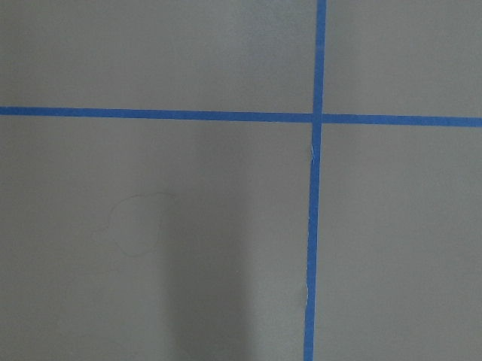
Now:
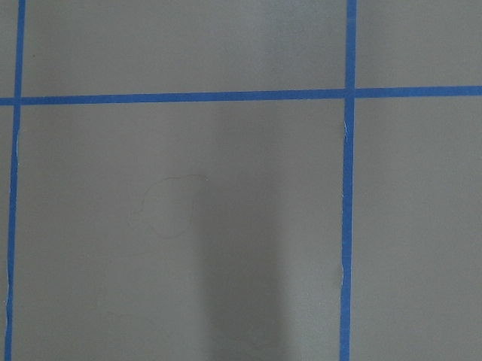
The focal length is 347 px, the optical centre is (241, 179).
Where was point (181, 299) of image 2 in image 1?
[145, 319]
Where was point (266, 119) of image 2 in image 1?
[236, 140]
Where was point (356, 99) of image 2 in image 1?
[323, 124]
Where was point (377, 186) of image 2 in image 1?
[341, 208]
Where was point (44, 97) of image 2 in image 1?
[6, 107]
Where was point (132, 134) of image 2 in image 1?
[99, 149]
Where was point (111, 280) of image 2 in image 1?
[72, 299]
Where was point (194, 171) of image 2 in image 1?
[162, 189]
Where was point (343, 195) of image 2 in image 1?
[308, 217]
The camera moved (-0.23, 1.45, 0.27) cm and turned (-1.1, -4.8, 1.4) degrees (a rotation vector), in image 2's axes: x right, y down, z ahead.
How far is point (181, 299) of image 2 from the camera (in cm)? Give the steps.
Match in image 1: (145, 319)
Lens distortion: small
With the camera's turn undone = (145, 319) rotated by (1.1, 4.8, -1.4) degrees = (179, 311)
Shift in y = 311 − 299 = 12 px
Pixels from centre = 311 − 179 = 132 px
Depth = (focal length × move down − pixels from centre × move ahead) ÷ shift = (347 × 1.45 − 132 × 0.27) ÷ 12 = (503.15 − 35.64) ÷ 12 = 467.51 ÷ 12 = 39.0 cm
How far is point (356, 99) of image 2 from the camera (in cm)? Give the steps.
Match in image 1: (323, 124)
Lens distortion: small
With the camera's turn undone = (323, 124) rotated by (1.1, 4.8, -1.4) degrees = (353, 113)
Shift in y = 113 − 99 = 14 px
Pixels from centre = 113 − 179 = -66 px
Depth = (focal length × move down − pixels from centre × move ahead) ÷ shift = (347 × 1.45 − (-66) × 0.27) ÷ 14 = (503.15 − (-17.82)) ÷ 14 = 520.97 ÷ 14 = 37.2 cm
